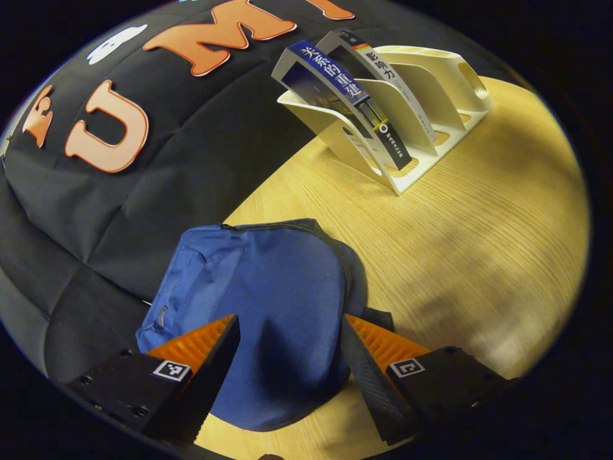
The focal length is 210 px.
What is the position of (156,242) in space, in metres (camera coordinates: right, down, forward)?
(-0.563, 0.052, 0.623)

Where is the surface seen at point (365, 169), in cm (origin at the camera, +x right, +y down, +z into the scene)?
(9.6, -10.8, 30.4)

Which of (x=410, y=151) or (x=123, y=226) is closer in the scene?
(x=410, y=151)

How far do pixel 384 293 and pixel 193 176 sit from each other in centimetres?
62.8

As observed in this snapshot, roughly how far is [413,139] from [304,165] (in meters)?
0.336

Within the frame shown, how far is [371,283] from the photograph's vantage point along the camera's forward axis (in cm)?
21.3

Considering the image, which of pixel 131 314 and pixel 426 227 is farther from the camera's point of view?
pixel 131 314

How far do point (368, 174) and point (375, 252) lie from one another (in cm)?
15.8

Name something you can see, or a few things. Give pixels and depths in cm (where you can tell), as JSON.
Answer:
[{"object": "cream bookshelf", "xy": [436, 82]}, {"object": "black wall cloth", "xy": [129, 191], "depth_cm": 48.0}, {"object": "blue schoolbag", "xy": [264, 300]}, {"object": "white book", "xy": [378, 69]}, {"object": "blue book", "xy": [331, 80]}, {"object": "wooden table", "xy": [481, 243]}]

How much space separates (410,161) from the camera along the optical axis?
0.273 metres

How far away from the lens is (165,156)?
1.550 ft

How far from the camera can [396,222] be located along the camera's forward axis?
24.4 cm

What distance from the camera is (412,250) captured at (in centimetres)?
20.6

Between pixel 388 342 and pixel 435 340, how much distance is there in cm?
8.3

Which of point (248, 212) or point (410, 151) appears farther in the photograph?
point (248, 212)

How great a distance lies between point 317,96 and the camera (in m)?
0.242

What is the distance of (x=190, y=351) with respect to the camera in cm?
7.8

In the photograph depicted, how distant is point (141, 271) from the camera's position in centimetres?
57.5
